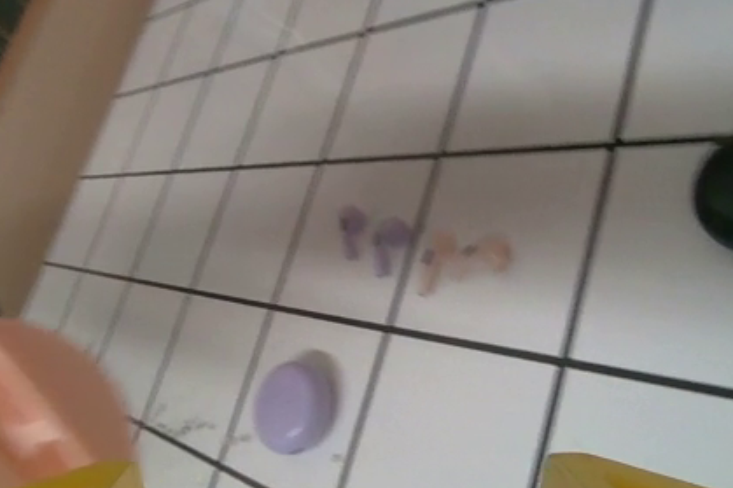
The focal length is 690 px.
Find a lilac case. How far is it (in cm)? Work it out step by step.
Position in the image: (296, 401)
Edges: (294, 361), (294, 453)
Size in pixels = 453 - 361 = 92 px
Actual size: about 4.8 cm
Depth = focal length * actual size / size in pixels = 690 * 4.8 / 92 = 36.0 cm
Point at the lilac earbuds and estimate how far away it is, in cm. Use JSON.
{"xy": [354, 223], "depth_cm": 40.3}
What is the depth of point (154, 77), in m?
0.721
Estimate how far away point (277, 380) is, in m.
0.375
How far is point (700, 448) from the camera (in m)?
0.238
